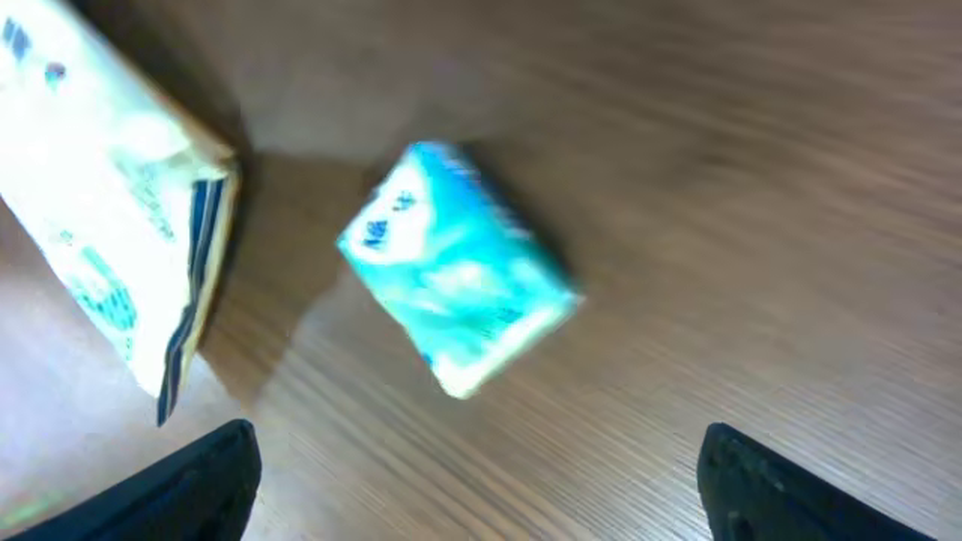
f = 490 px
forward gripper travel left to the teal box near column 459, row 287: 0.079m.
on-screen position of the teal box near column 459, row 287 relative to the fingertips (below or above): Above.
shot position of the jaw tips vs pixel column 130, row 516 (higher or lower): Higher.
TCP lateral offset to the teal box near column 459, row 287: 0.006m left.
